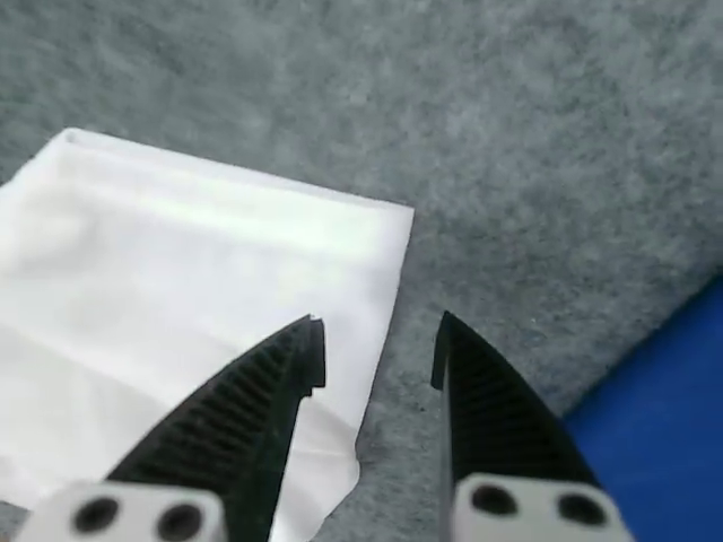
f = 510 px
the spot at x=619, y=478 z distance from camera (cm) = 14.9
the spot at x=48, y=462 distance to camera (cm) = 20.5
lens-to-spot at x=485, y=216 distance (cm) = 13.1
the spot at x=661, y=169 range from camera (cm) = 12.1
farther item, the spot at x=597, y=63 vs the spot at x=658, y=442 = spot at x=658, y=442
camera-to-spot at x=558, y=305 distance (cm) = 14.4
range the spot at x=48, y=462 to the spot at x=658, y=442 (cm) = 21.8
